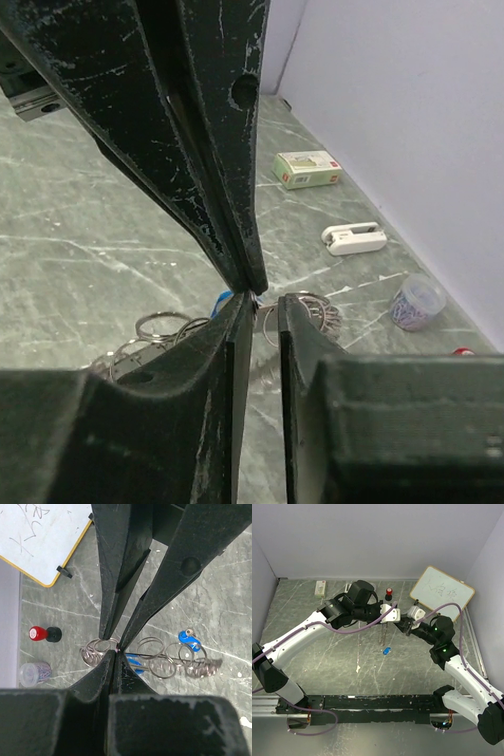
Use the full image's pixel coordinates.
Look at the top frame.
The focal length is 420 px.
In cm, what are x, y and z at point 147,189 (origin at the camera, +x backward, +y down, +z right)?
(-11.3, -1.7, -2.8)

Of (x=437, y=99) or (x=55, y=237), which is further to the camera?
(x=437, y=99)

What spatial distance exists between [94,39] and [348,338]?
0.487 metres

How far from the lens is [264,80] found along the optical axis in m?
0.910

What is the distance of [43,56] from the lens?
7.4 centimetres

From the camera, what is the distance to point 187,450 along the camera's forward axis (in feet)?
0.186

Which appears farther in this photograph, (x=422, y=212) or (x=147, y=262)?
(x=422, y=212)

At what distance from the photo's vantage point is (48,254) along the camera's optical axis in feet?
1.576

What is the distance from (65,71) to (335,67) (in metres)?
0.792

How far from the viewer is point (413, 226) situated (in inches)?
27.23

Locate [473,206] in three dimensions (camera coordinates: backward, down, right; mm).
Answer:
(-594, -68, 329)

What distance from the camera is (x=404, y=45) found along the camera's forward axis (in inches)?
25.28

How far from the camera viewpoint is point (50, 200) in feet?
1.751

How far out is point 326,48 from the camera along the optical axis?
787 millimetres

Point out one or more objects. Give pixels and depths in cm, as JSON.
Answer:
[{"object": "white clip", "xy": [353, 239], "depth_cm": 60.8}, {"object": "green-white box", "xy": [307, 168], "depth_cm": 68.4}]

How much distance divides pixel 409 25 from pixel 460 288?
0.421 meters

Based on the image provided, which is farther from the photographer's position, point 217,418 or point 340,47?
point 340,47

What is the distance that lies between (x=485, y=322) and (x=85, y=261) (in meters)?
0.563
